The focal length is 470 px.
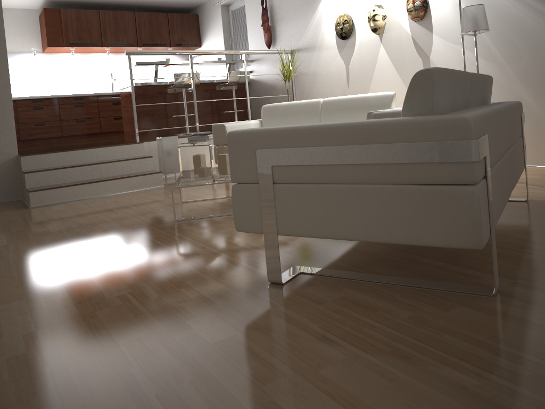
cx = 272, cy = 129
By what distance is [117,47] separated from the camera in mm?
8158

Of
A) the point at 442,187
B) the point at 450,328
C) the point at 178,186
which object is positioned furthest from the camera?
the point at 178,186

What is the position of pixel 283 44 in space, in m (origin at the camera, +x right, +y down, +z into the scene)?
(0.16, -1.23, 6.70)

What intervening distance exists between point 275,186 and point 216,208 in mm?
1690

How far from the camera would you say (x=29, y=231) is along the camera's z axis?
10.1 feet

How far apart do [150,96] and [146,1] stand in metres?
2.35

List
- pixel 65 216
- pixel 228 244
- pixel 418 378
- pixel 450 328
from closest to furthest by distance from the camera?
pixel 418 378, pixel 450 328, pixel 228 244, pixel 65 216

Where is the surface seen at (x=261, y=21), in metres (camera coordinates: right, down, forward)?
(-0.18, -1.67, 7.15)

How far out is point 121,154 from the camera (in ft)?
16.4

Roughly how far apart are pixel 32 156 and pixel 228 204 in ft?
7.60

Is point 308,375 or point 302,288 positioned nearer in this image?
point 308,375

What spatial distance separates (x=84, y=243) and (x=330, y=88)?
13.0ft

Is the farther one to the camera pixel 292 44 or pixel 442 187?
pixel 292 44

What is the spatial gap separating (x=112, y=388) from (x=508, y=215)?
2043mm

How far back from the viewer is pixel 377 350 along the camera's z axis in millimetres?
1199

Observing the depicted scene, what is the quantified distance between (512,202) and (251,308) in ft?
6.10

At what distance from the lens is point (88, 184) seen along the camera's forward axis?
4.33 meters

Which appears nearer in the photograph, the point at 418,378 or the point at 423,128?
the point at 418,378

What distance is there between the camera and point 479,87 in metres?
2.34

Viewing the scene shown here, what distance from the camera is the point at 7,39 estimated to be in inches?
308

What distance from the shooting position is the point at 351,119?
14.5 ft

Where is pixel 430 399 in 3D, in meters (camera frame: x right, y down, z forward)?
(0.33, 0.57, 0.98)

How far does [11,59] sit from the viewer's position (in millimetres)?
7836
